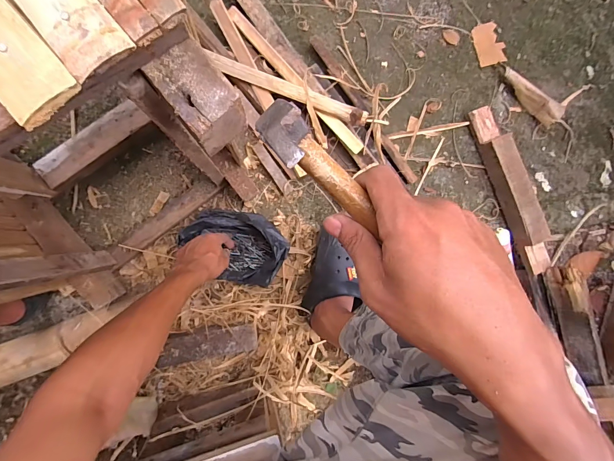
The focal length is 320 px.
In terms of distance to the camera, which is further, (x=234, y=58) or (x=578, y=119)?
(x=578, y=119)

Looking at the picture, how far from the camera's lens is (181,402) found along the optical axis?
693 mm

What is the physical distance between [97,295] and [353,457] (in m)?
0.49

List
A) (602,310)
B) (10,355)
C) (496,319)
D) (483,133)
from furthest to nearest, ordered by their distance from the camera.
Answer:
1. (602,310)
2. (483,133)
3. (10,355)
4. (496,319)

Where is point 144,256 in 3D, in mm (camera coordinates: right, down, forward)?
(-323, 51, 646)

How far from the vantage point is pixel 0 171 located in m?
0.52

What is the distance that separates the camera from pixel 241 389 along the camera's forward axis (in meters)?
0.68

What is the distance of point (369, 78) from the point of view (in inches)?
28.59

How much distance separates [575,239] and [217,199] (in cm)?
89.7

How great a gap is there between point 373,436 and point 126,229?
0.58 meters

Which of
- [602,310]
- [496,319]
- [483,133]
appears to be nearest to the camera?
[496,319]

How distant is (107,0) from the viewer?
175mm

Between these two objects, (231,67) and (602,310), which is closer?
(231,67)

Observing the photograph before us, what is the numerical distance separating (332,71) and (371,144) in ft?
0.56

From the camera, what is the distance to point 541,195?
78.0cm

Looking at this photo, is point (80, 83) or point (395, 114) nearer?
point (80, 83)

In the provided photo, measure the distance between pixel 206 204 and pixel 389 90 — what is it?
0.47 metres

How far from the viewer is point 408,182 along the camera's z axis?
71.0cm

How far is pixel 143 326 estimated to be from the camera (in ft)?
1.19

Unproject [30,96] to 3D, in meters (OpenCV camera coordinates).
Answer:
(-0.141, -0.069, 0.166)

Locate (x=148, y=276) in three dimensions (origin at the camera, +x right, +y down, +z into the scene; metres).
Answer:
(-0.319, 0.092, 0.655)

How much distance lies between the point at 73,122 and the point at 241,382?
2.068 feet

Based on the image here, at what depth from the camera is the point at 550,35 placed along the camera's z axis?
30.48 inches
